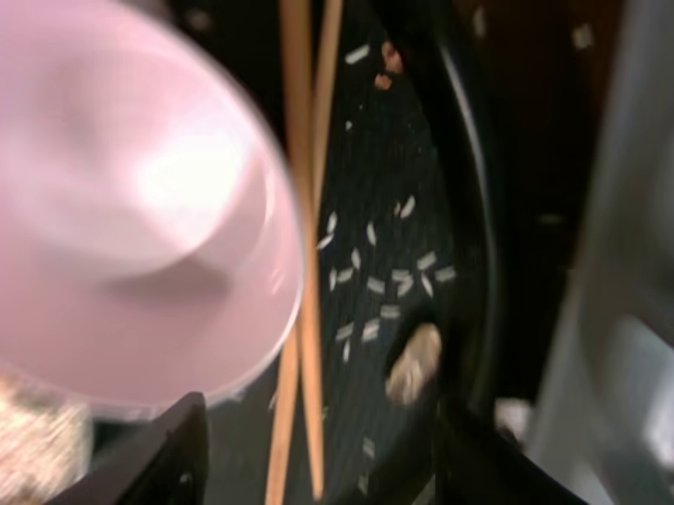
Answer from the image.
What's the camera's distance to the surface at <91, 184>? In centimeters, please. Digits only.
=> 15.6
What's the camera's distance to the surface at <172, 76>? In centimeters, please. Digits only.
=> 14.1
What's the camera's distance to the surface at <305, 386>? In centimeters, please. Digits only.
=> 18.0
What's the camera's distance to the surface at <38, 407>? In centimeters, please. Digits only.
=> 19.9
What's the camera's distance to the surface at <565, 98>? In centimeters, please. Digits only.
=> 13.8
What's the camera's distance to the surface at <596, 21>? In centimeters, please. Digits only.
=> 13.1
